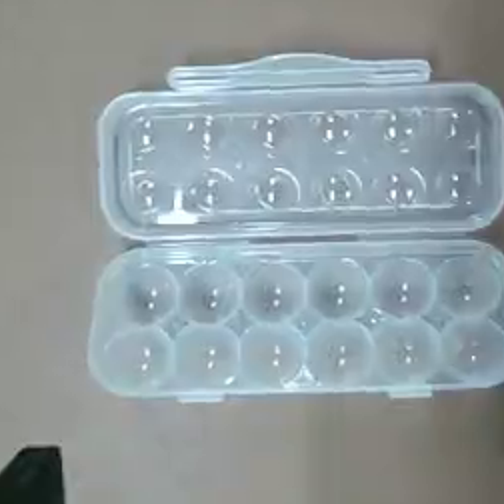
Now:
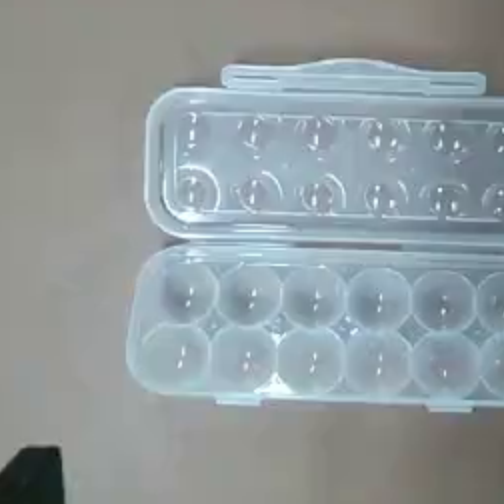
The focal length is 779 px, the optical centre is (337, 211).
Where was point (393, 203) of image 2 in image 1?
[348, 194]
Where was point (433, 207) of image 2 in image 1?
[387, 196]
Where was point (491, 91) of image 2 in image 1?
[436, 77]
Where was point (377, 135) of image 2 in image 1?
[328, 128]
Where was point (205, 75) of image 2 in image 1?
[153, 79]
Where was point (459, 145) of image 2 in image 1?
[410, 132]
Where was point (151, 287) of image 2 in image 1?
[112, 291]
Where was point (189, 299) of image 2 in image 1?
[151, 301]
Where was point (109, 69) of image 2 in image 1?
[59, 79]
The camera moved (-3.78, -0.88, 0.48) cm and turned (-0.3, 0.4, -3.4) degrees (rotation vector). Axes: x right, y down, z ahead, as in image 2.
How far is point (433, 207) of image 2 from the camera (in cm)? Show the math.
In image 1: (387, 196)
Lens distortion: small
With the camera's turn undone = (387, 196) rotated by (0.3, -0.4, 3.4) degrees = (382, 195)
Parallax in x = 382 - 433 = -51 px
Pixels from centre = 382 - 337 = 45 px
Depth = (focal length * move right - pixels from centre * move ahead) / parallax = (779 * (-3.78) - 45 * 0.48) / (-51) = (-2944.62 - 21.6) / (-51) = -2966.22 / (-51) = 58.2 cm
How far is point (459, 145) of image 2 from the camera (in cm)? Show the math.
In image 1: (410, 132)
Lens distortion: small
With the camera's turn undone = (410, 132) rotated by (0.3, -0.4, 3.4) degrees = (409, 132)
Parallax in x = 409 - 459 = -50 px
Pixels from centre = 409 - 337 = 72 px
Depth = (focal length * move right - pixels from centre * move ahead) / parallax = (779 * (-3.78) - 72 * 0.48) / (-50) = (-2944.62 - 34.56) / (-50) = -2979.18 / (-50) = 59.6 cm
